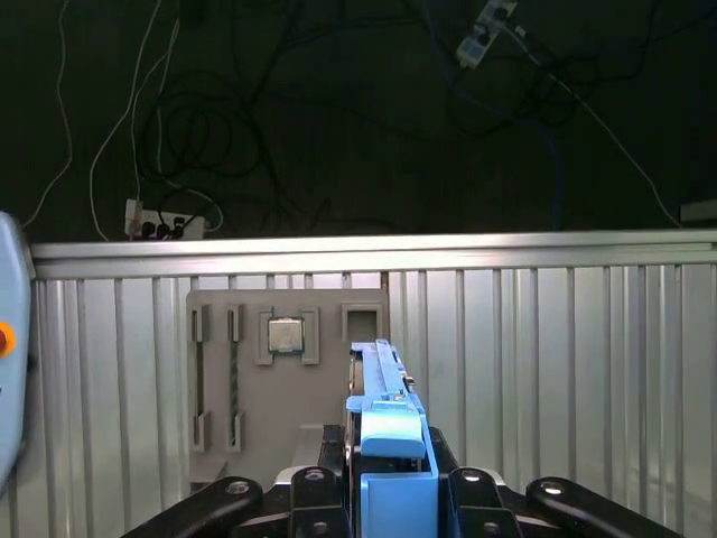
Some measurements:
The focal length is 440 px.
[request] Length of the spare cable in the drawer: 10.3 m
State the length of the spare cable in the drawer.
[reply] 10.3 m
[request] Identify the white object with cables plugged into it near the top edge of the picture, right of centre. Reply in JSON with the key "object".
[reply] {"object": "power strip"}
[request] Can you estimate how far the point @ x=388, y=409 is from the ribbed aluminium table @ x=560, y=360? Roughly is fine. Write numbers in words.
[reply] sixteen inches
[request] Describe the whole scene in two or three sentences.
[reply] A gripper with a bright blue part and black arms reaches over a ribbed, silvery work surface, where a grey fixture holds a small square chip and a green strip. Beyond the edge of the surface is a dark floor with tangled cables and white power strips. Part of a pale blue object with an orange ring shows at the left edge.
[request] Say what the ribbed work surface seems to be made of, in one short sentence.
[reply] It seems to be made of metal, probably aluminium.
